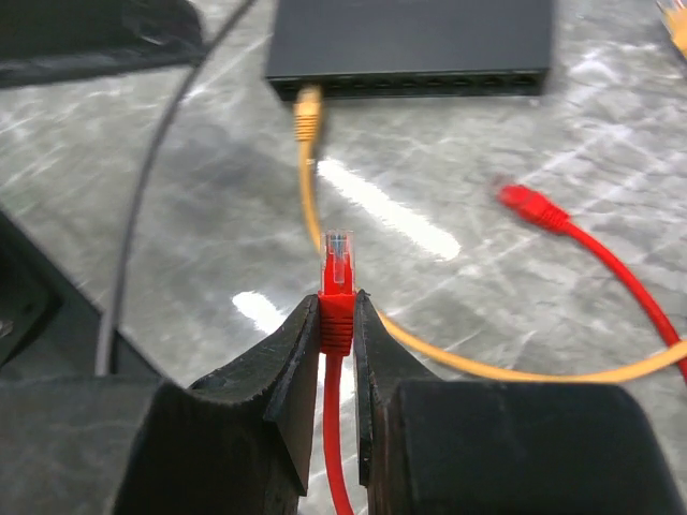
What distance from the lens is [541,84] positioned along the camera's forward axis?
0.23 metres

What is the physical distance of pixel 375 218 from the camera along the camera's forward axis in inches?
9.51

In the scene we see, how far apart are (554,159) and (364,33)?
0.13 meters

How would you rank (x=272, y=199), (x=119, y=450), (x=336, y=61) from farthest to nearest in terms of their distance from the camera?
(x=272, y=199), (x=336, y=61), (x=119, y=450)

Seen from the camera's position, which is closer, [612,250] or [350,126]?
[612,250]

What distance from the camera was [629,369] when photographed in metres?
0.19

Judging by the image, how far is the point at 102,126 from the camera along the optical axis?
0.30m

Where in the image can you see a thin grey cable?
[137,202]

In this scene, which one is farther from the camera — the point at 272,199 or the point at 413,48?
the point at 272,199

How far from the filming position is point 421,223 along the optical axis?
0.23 m

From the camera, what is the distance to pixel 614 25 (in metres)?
0.23

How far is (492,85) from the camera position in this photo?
0.766 feet

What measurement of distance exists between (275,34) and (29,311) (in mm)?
237

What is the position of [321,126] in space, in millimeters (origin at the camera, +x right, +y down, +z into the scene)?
(-18, -80, 262)

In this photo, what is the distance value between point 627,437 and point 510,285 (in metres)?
0.20

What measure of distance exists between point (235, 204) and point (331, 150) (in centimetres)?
6.8

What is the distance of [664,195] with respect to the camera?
210 millimetres

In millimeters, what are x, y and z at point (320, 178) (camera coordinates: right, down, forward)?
(-19, -46, 255)
